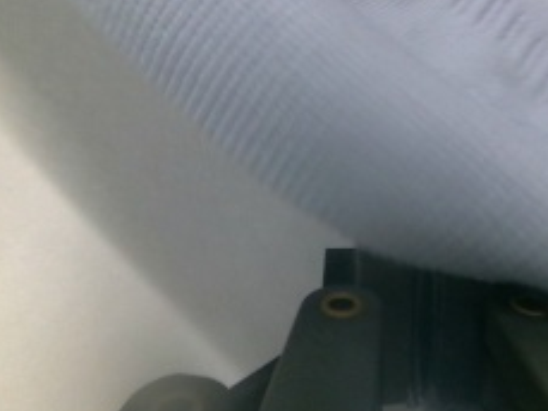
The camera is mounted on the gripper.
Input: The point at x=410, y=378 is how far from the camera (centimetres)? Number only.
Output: 8.0
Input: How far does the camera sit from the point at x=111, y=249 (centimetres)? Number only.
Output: 12.6
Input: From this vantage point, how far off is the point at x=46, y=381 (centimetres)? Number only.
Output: 11.4
